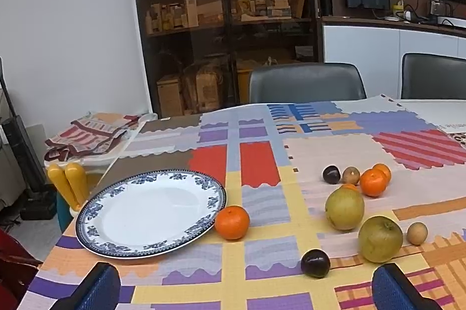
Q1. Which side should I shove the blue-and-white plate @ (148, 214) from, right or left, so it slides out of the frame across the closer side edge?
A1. right

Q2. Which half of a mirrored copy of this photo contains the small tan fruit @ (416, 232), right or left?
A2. left

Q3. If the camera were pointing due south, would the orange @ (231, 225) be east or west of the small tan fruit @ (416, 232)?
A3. east

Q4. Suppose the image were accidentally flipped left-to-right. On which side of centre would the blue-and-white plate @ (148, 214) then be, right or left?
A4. right

